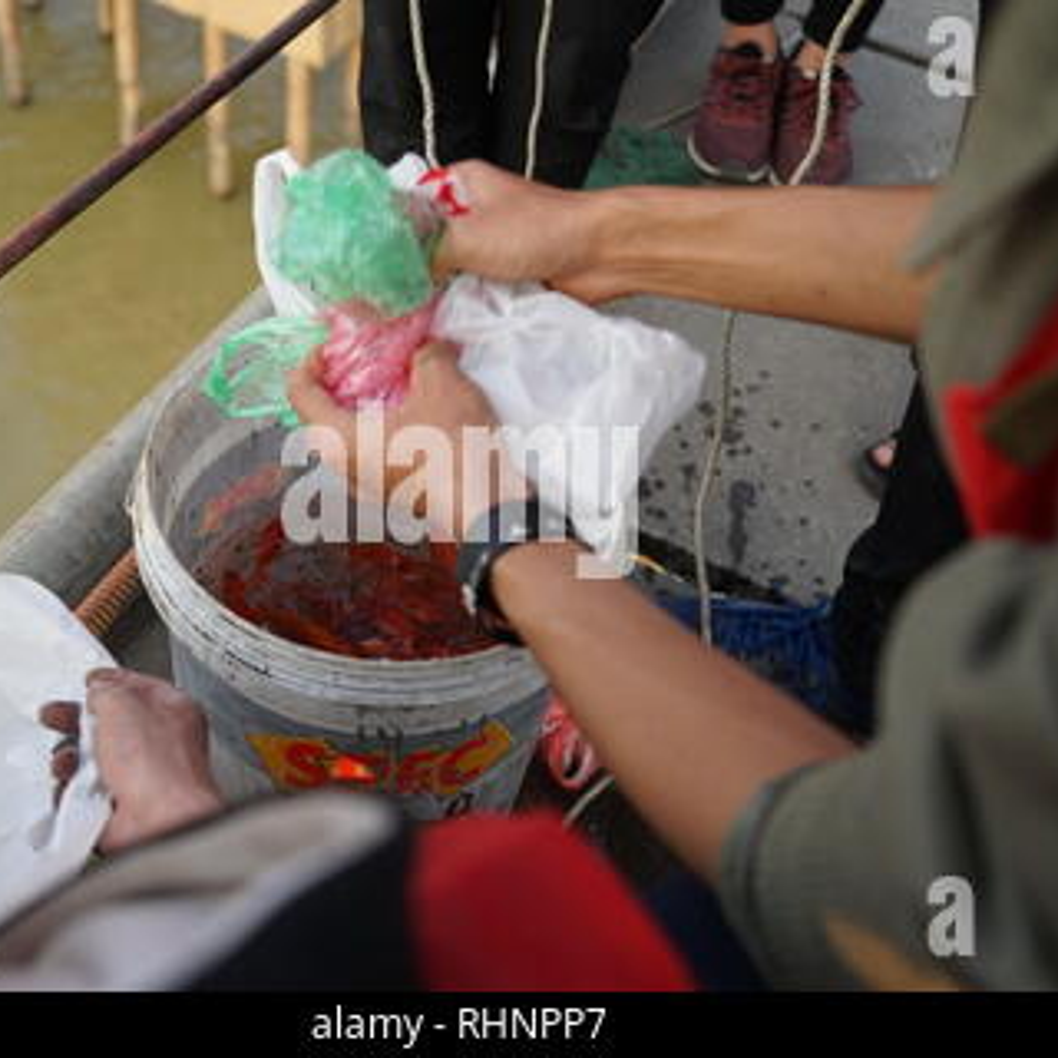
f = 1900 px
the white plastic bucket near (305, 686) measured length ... 0.39 m
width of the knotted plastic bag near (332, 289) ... 0.13 m
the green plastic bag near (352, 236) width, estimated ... 0.12 m
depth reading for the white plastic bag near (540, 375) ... 1.38 m
